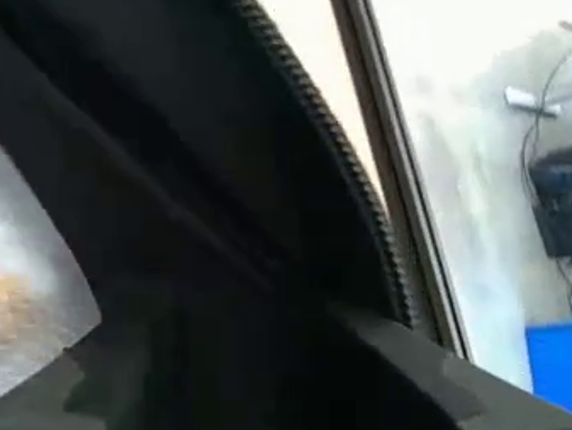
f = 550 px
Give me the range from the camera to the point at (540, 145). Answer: roughly 300.8 centimeters
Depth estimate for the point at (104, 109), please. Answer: roughly 11.2 centimeters
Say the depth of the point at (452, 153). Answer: roughly 229.2 centimeters
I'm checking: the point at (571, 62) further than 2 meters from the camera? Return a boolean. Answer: true
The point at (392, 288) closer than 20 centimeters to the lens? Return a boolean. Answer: true
